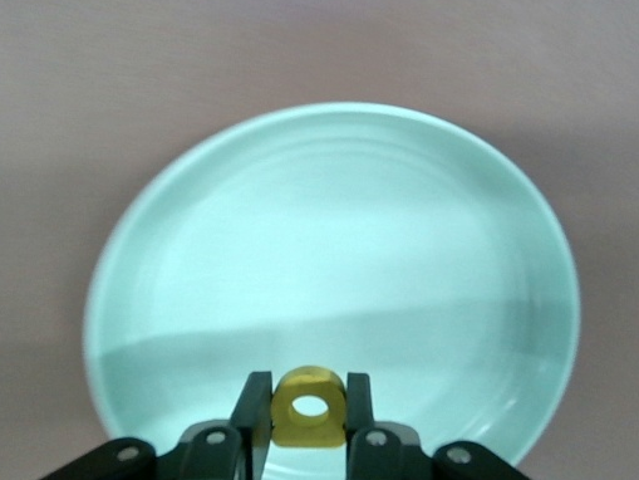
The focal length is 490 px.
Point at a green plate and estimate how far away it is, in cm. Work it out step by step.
Position in the image: (344, 238)
Edge pixels: (96, 272), (577, 286)
Size in the image = √((577 − 96)² + (286 − 272)²) = 481 px
Real size ≈ 18.9 cm
Distance from the camera = focal length × real size / size in the image = 490 × 18.9 / 481 = 19.3 cm
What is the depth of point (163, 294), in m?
0.197
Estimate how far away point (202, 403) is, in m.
0.214
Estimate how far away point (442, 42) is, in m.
0.194
